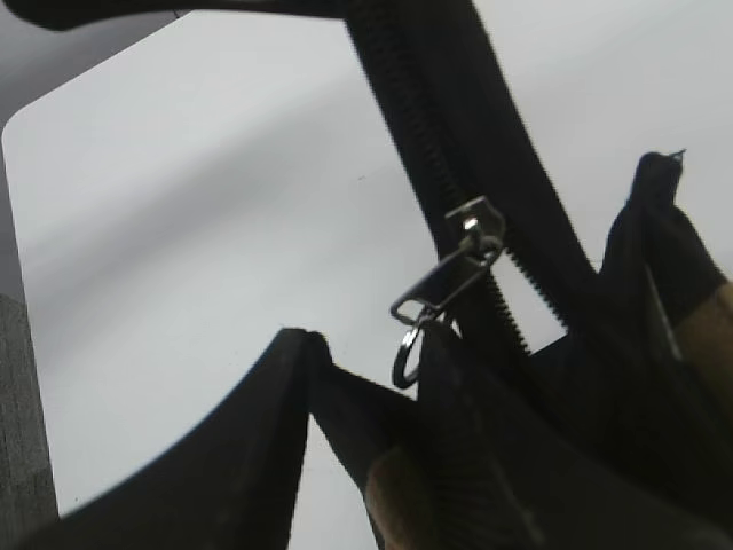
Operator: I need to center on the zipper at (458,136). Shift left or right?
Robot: right
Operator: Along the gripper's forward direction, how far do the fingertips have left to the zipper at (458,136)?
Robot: about 0.5 centimeters
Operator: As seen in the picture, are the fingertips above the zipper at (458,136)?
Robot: no
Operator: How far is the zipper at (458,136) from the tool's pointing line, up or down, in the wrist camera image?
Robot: up: 5.0 centimeters
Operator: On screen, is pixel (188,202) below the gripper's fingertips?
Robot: no
